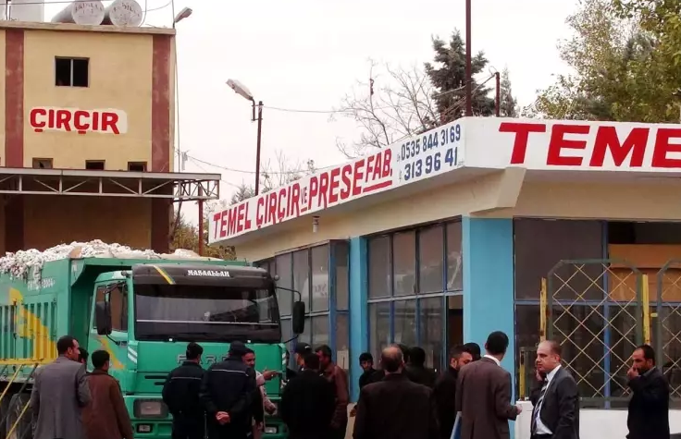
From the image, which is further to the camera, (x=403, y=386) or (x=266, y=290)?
(x=266, y=290)

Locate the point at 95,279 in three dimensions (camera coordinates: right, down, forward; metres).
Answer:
(-3.29, 0.81, 19.31)

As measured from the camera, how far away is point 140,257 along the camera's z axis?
64.4 feet

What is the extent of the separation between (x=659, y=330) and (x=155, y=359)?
606cm

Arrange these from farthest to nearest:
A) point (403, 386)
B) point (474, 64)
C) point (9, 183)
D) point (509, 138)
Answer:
point (474, 64) → point (9, 183) → point (509, 138) → point (403, 386)

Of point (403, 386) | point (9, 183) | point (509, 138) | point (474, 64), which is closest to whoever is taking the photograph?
point (403, 386)

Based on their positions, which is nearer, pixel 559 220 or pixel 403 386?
pixel 403 386

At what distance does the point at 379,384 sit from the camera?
11.0 m

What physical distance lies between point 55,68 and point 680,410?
28811 mm

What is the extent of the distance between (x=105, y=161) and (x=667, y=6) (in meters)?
16.4

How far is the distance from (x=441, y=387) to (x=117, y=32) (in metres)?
30.1

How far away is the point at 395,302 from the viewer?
816 inches

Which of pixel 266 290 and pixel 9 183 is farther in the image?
pixel 9 183

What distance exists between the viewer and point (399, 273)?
68.0 ft

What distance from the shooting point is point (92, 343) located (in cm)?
1900

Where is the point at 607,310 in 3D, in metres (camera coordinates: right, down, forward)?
(3.29, 1.12, 18.07)

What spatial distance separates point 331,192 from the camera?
21823 mm

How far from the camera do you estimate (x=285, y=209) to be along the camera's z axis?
24.3 meters

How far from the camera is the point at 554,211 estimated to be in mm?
18223

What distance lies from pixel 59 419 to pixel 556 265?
7.11 metres

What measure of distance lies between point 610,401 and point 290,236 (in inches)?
377

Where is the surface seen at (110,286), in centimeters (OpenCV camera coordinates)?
(-295, 85, 1846)

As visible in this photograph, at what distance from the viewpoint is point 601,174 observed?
692 inches
